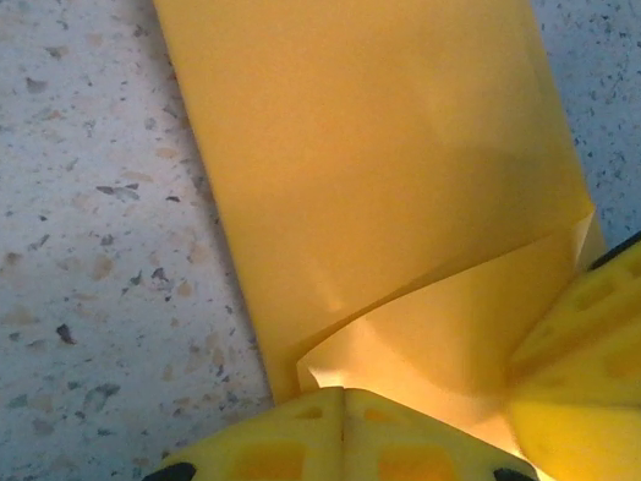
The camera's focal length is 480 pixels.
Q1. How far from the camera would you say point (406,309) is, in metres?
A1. That's 0.102 m.

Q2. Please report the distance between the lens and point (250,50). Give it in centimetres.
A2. It's 9.7 cm away.

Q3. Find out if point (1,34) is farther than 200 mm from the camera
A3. no

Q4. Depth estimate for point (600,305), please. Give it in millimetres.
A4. Depth: 98 mm.

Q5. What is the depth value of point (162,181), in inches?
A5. Maybe 3.5 in.

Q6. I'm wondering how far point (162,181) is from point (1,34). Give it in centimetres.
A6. I'd say 3.6 cm.

